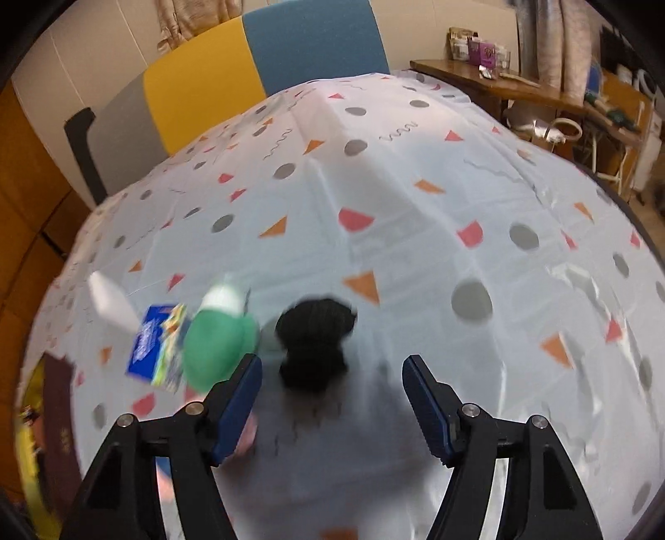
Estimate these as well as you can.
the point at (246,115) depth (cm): 53
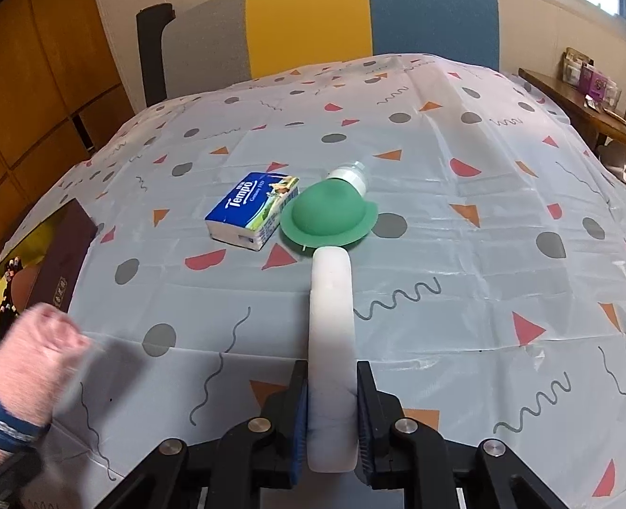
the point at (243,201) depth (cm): 24
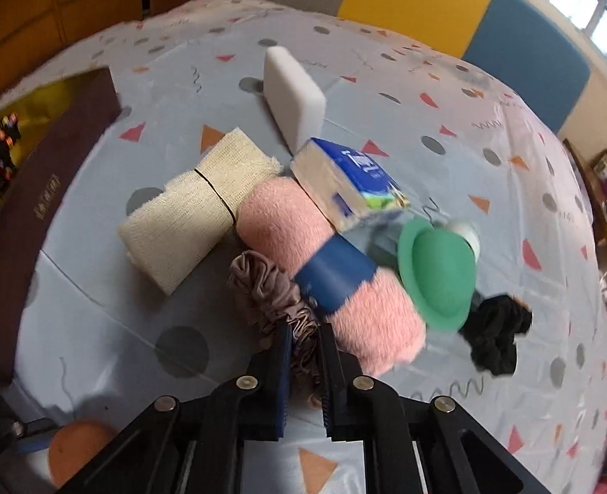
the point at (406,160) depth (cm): 23
